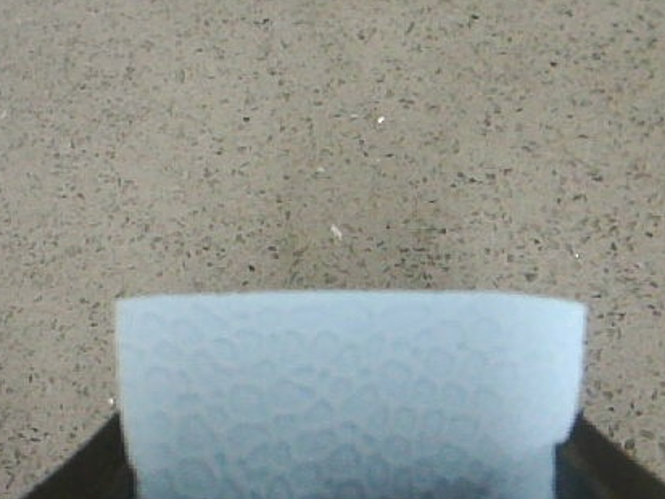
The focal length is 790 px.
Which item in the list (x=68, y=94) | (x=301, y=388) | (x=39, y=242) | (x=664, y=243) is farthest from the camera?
(x=68, y=94)

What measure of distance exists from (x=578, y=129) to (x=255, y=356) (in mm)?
193

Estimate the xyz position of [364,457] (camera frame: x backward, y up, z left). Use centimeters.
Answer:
(-9.1, -2.4, -0.4)

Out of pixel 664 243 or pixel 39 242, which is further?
pixel 39 242

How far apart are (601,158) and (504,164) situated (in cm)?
3.0

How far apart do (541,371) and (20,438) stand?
229 millimetres

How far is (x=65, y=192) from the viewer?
30.6cm

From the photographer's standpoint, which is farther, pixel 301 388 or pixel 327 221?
pixel 327 221

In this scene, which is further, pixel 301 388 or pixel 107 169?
pixel 107 169

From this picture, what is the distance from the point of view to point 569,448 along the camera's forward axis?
3.81 inches

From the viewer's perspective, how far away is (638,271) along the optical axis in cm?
23.6

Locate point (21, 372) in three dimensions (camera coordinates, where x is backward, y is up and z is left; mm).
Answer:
(-285, -44, 111)

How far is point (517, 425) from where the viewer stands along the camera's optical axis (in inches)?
3.73

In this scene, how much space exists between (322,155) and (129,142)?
79 millimetres

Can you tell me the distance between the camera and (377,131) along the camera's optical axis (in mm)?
276

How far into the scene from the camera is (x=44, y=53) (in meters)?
0.332

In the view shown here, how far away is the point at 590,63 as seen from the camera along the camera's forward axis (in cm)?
26.2

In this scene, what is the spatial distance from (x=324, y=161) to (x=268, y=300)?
18.8 cm

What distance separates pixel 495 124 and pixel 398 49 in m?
0.048

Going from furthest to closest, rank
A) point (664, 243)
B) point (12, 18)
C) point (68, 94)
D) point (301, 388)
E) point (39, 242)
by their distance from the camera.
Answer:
point (12, 18), point (68, 94), point (39, 242), point (664, 243), point (301, 388)

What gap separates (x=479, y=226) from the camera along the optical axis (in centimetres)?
25.5

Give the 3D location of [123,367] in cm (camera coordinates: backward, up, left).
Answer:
(-9.6, -1.4, 2.5)

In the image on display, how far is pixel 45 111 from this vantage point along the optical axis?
322mm
